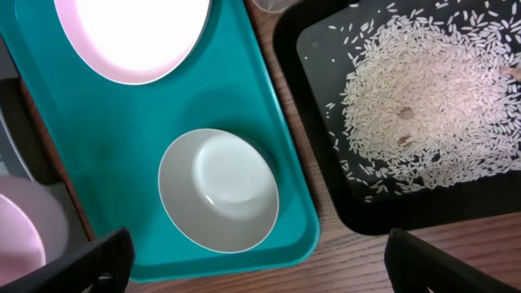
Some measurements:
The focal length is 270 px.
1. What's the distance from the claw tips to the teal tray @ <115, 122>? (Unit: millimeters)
290 mm
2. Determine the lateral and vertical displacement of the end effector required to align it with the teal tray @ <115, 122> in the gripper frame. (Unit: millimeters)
left 175 mm, then down 36 mm
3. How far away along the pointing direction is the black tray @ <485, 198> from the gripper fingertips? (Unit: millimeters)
92 mm
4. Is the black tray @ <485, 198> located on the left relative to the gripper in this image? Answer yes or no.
no
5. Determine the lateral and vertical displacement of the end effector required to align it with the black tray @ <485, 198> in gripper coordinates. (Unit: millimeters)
right 170 mm, then down 46 mm
